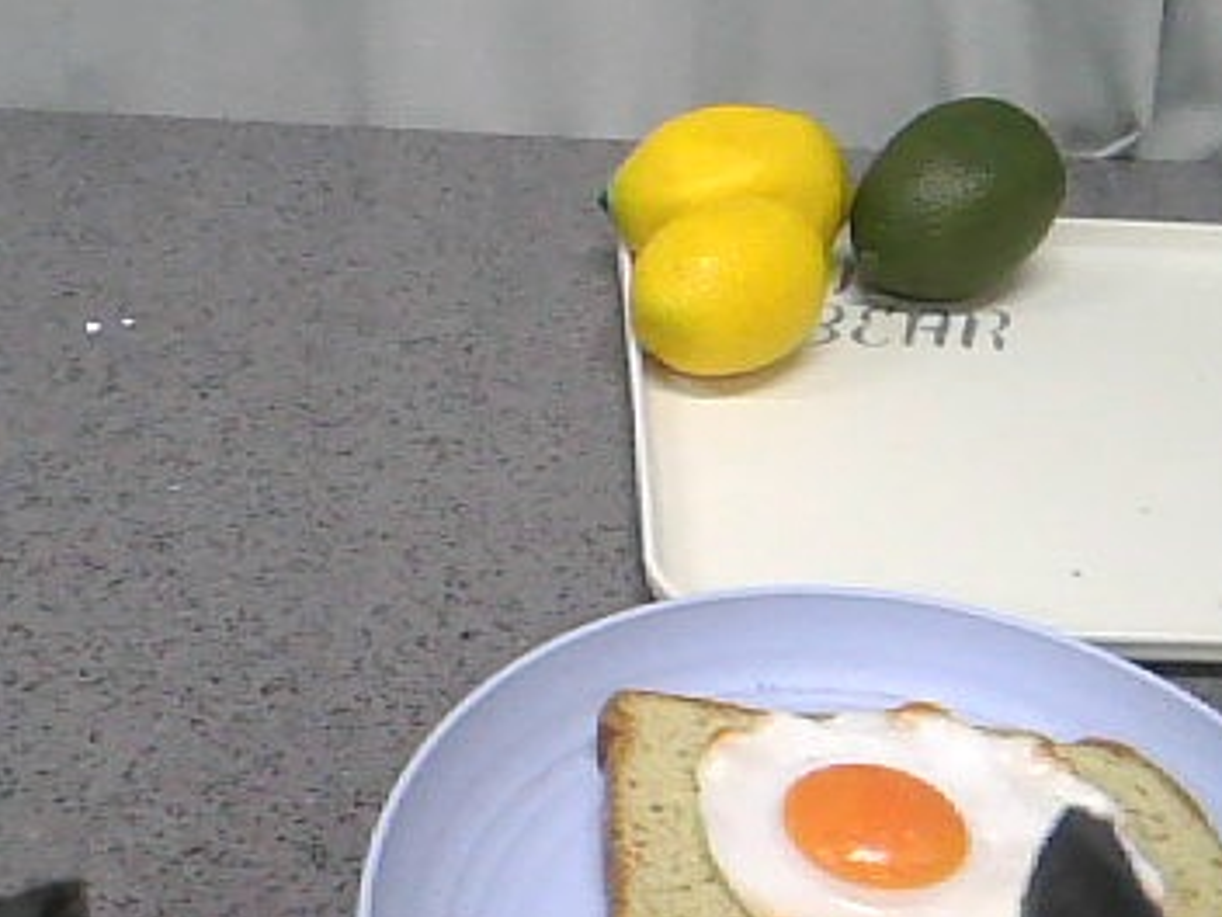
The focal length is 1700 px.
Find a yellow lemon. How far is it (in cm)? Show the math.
Position in the image: (720, 151)
Edges: (611, 179), (847, 170)
Apparent size = sqrt((847 - 611)**2 + (179 - 170)**2) = 236 px
True size ~ 8.3 cm
Depth = focal length * true size / apparent size = 1700 * 8.3 / 236 = 59.8 cm
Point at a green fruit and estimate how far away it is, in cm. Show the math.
Position in the image: (959, 196)
Edges: (871, 286), (1035, 122)
Apparent size = sqrt((1035 - 871)**2 + (286 - 122)**2) = 232 px
True size ~ 7.9 cm
Depth = focal length * true size / apparent size = 1700 * 7.9 / 232 = 57.9 cm
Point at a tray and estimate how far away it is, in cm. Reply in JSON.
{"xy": [1213, 446], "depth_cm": 56.4}
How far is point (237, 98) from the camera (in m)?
0.720
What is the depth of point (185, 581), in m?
0.479
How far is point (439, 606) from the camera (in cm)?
47.9
